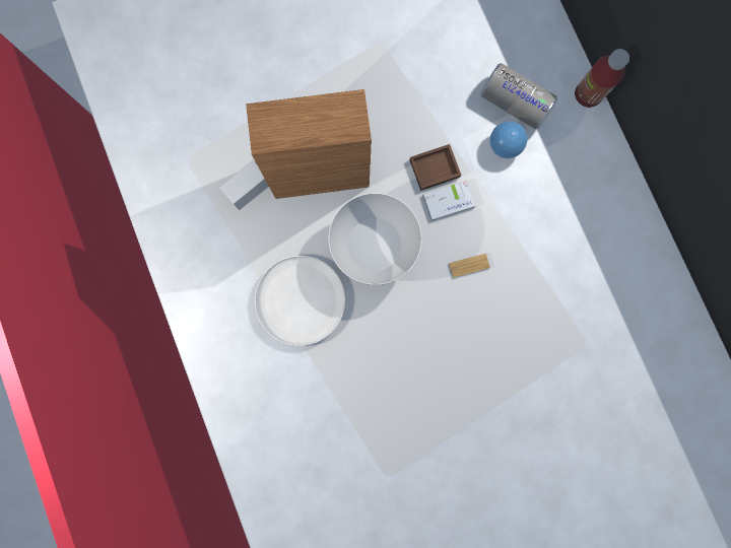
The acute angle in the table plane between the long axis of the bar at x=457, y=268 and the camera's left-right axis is 15°.
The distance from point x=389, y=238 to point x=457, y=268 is 13.1 centimetres.
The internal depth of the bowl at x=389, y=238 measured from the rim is 6.2 centimetres.
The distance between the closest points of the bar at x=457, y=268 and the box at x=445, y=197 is 8.2 centimetres.
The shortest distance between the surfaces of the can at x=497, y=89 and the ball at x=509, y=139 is 1.3 centimetres.
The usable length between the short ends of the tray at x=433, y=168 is 6.6 centimetres.
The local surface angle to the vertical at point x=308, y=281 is 90°.
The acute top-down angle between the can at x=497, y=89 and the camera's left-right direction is 33°.
